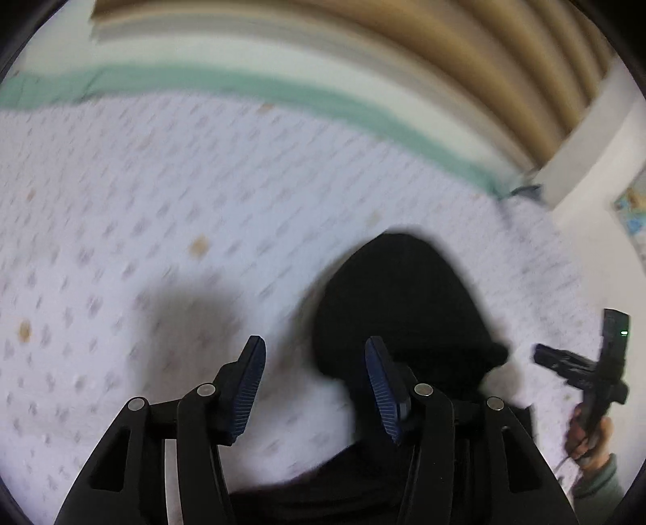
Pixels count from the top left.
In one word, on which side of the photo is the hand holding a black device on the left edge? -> Right
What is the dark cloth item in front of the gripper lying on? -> The dark cloth item is lying on a white patterned fabric.
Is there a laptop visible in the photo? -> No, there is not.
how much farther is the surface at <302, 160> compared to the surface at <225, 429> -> approximately 270 millimetres
